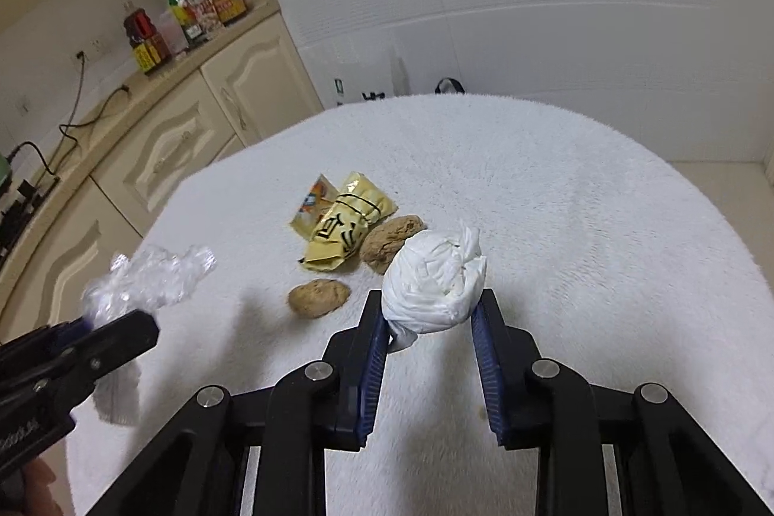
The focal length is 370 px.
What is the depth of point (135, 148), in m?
0.587
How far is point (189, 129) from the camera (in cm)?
72.8
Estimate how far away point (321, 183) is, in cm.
25.9
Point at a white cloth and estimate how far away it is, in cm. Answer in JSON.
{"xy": [434, 283], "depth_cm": 10.5}
